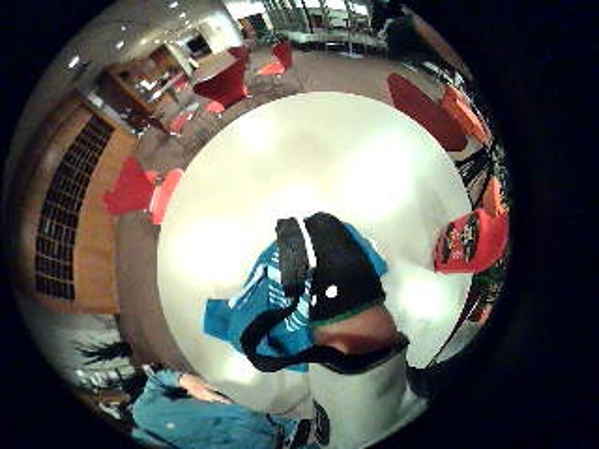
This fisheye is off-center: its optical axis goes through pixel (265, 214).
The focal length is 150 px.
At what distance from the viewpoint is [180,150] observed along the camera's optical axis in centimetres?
200.9

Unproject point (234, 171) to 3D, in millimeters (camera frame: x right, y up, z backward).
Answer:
(-82, 117, -375)

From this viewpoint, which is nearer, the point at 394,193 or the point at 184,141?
the point at 394,193

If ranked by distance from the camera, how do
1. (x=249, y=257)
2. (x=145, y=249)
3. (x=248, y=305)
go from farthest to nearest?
(x=145, y=249) → (x=249, y=257) → (x=248, y=305)

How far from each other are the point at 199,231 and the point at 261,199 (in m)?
0.183

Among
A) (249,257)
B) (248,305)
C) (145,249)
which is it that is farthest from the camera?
(145,249)

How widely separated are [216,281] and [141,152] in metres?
4.026

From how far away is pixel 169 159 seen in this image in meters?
2.037

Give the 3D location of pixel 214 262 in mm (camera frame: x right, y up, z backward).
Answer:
(-119, -113, -318)

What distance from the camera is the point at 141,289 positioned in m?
1.550

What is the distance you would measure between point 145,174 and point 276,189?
4.550 feet

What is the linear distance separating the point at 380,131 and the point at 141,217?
285.6 cm

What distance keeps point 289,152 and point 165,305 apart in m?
0.548

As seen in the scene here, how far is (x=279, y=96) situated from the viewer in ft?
5.301

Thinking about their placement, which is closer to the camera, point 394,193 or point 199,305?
point 394,193

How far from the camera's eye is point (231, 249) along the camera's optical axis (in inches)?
12.34

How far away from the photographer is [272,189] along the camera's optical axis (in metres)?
0.321

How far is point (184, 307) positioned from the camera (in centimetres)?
30.6

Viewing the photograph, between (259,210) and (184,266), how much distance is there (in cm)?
25.2

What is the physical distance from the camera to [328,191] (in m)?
0.273

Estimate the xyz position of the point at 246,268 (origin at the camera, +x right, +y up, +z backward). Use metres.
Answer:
(-0.040, -0.112, -0.289)

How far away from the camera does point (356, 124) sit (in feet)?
0.910

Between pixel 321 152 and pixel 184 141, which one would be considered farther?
pixel 184 141
